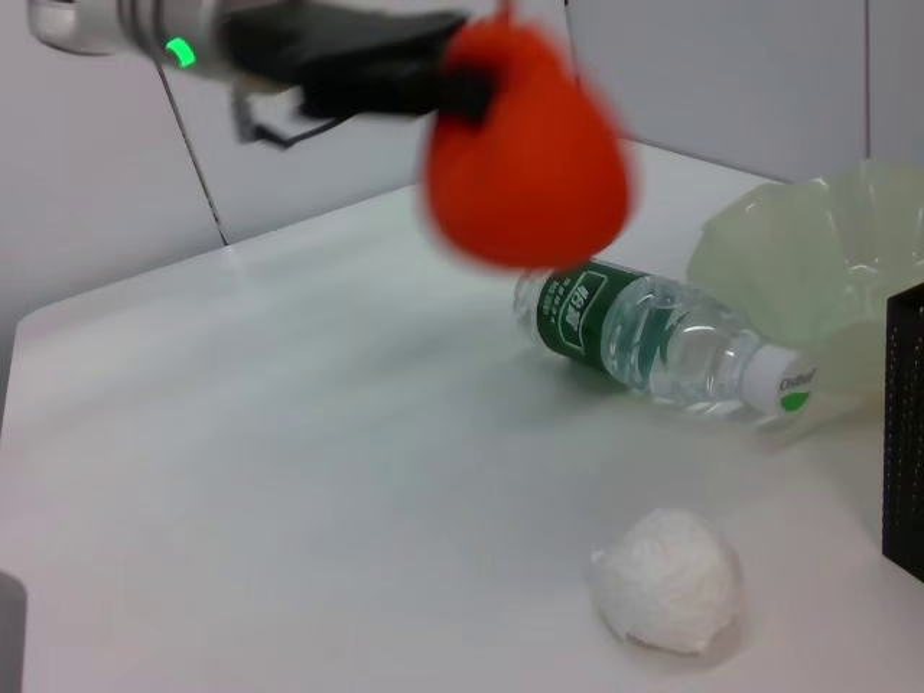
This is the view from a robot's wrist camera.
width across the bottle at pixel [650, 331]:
58 mm
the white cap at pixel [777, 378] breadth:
31 mm
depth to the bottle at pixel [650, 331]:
438 mm
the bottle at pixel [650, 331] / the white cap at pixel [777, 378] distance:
70 mm
